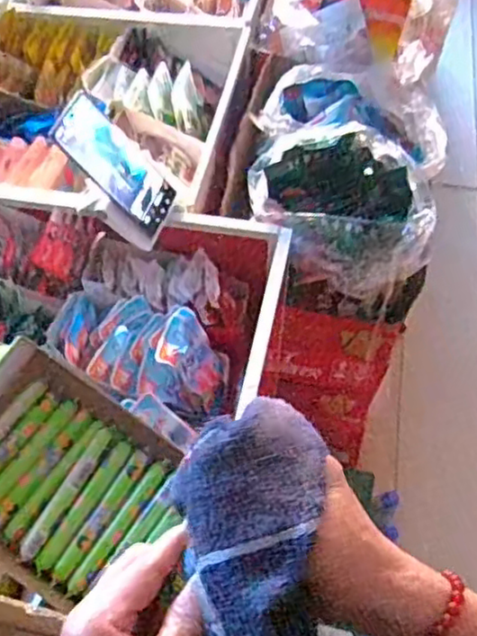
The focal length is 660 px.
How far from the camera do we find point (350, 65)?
108.2 cm

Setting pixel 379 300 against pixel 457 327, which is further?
pixel 457 327

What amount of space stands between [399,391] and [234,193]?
78.5 cm

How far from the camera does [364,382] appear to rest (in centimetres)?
106.1

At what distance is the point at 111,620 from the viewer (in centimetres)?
28.7

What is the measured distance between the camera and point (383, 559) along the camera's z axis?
310 millimetres

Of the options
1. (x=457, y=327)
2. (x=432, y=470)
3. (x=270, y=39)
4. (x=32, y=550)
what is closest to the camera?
(x=32, y=550)

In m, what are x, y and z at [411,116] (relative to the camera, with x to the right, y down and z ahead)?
(0.258, -0.301, 1.043)

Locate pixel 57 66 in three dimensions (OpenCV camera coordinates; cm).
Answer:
(-29.3, -40.1, 106.8)

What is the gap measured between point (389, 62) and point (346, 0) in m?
0.115

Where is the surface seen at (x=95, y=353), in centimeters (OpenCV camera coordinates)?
(-16.5, 4.2, 74.7)

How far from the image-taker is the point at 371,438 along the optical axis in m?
1.458

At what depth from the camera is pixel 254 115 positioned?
990 mm

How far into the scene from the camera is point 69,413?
2.161ft

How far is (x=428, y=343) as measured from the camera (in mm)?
1644

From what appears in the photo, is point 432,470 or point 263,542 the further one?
point 432,470

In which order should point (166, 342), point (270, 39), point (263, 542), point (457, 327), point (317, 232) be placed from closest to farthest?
point (263, 542)
point (166, 342)
point (317, 232)
point (270, 39)
point (457, 327)

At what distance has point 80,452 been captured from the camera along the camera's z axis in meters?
0.650

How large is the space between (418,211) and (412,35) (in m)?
0.571

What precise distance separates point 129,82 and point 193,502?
2.843ft

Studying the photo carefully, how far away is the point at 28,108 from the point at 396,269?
59.6cm

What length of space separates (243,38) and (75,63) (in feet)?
0.890

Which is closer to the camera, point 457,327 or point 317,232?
point 317,232
